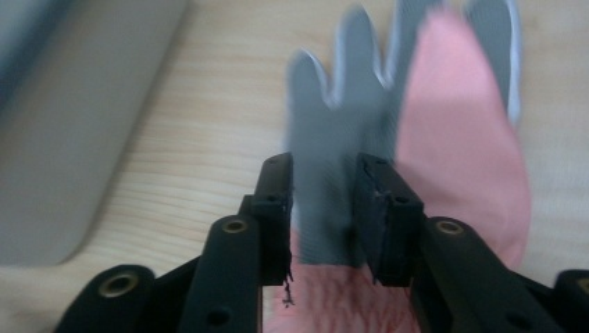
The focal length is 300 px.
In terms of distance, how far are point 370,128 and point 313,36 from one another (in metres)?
0.097

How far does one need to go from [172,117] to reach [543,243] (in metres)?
0.221

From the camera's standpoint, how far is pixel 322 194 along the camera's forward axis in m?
0.129

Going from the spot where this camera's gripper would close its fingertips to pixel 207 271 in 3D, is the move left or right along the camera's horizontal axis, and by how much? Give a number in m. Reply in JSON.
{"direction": "left", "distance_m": 0.025}

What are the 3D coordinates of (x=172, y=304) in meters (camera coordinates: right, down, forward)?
(-0.025, 0.029, 0.062)

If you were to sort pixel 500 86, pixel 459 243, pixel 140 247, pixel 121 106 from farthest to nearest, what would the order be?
1. pixel 121 106
2. pixel 140 247
3. pixel 500 86
4. pixel 459 243

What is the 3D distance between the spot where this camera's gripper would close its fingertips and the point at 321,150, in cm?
3.3

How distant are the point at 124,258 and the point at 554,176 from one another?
22.5cm

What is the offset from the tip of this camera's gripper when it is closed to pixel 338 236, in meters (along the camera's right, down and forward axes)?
(0.009, 0.021, 0.007)

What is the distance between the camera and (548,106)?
14.0 centimetres

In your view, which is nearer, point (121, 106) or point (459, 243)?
point (459, 243)

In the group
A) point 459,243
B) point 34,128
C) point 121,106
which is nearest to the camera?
point 459,243

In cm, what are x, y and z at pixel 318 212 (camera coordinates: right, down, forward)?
(1.0, 2.0, 12.6)

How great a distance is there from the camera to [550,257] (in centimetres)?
11.7

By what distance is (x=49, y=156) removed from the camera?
16.4cm

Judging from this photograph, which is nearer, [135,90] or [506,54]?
[506,54]

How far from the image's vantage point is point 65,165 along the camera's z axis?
0.174 meters

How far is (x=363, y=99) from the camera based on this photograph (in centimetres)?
15.5

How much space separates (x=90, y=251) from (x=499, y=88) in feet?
0.790

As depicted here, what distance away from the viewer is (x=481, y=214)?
107 mm

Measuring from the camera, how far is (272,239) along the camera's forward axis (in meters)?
0.078

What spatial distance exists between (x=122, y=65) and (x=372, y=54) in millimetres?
164

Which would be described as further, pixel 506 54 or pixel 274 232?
pixel 506 54

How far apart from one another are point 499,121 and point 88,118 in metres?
0.217

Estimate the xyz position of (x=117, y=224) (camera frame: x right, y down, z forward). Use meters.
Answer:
(-0.114, 0.037, 0.193)

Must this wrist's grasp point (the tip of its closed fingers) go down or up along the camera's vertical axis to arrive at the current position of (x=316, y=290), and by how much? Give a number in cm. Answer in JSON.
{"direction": "down", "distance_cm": 4.1}

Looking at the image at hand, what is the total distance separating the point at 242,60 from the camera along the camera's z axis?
220mm
